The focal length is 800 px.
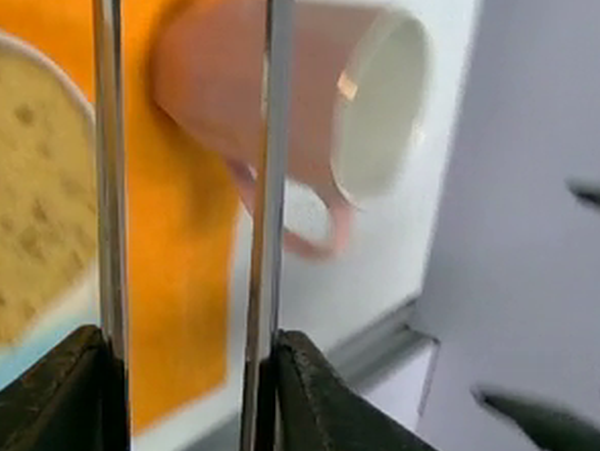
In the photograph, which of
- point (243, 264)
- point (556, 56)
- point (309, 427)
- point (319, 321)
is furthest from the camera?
point (556, 56)

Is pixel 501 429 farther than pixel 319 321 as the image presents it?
Yes

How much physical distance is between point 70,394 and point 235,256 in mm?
363

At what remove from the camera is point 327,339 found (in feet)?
2.081

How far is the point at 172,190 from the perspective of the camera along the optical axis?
0.405 meters

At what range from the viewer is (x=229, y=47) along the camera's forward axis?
341 millimetres

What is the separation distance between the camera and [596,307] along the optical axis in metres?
0.761

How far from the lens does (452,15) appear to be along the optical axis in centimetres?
64.2

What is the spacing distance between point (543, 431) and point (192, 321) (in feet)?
0.690

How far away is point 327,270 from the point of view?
1.944ft

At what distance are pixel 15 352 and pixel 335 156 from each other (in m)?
0.163

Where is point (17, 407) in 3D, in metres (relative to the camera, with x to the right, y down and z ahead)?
(-0.036, 0.023, 0.099)

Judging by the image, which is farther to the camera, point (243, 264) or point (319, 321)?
point (319, 321)

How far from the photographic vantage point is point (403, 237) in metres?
0.701

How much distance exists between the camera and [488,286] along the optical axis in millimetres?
810

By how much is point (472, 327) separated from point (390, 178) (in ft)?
1.622

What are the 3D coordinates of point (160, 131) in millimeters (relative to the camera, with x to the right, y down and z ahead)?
(-68, -45, 384)

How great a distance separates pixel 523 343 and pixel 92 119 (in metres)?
0.587

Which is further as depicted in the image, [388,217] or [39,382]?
[388,217]

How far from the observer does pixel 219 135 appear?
35.2cm

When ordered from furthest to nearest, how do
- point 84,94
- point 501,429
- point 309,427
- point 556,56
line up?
point 501,429
point 556,56
point 84,94
point 309,427

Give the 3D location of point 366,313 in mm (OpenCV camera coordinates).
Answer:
(54, 74, 681)

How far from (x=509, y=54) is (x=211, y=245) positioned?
414 millimetres
